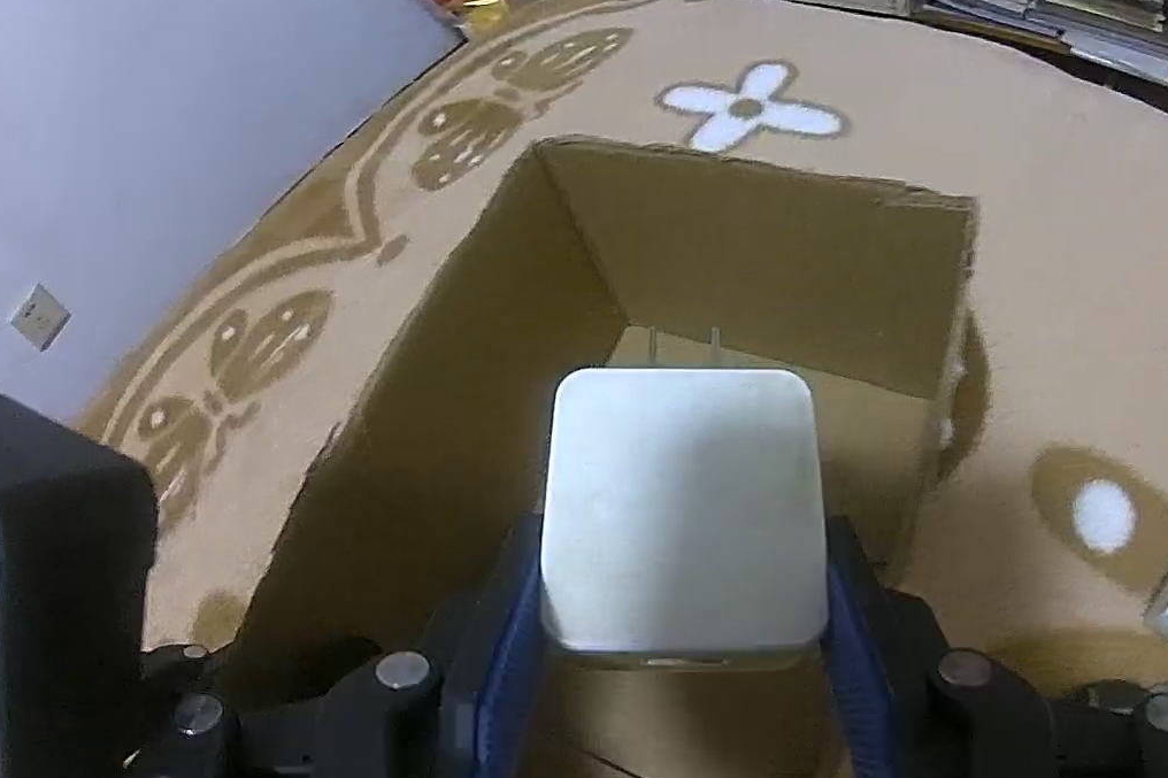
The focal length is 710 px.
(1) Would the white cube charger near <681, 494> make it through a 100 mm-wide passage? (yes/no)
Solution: Yes
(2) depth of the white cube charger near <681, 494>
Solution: Around 0.110 m
